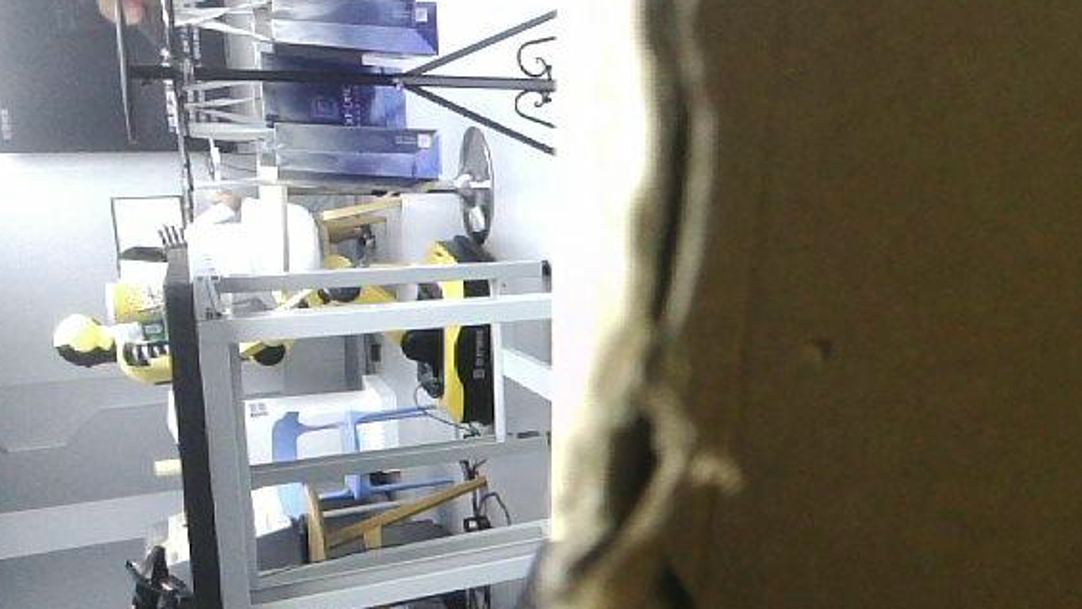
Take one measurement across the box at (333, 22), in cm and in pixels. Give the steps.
True size ~ 34.1 cm
Opposite edges: (273, 18), (435, 31)
Apparent size = sqrt((435 - 273)**2 + (31 - 18)**2) = 163 px
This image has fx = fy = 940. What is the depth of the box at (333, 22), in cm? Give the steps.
Depth = focal length * true size / apparent size = 940 * 34.1 / 163 = 196.7 cm
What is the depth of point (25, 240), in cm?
466.0
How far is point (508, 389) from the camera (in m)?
3.45
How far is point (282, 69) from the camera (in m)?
2.12
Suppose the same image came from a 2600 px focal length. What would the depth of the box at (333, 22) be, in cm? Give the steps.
Depth = focal length * true size / apparent size = 2600 * 34.1 / 163 = 543.9 cm
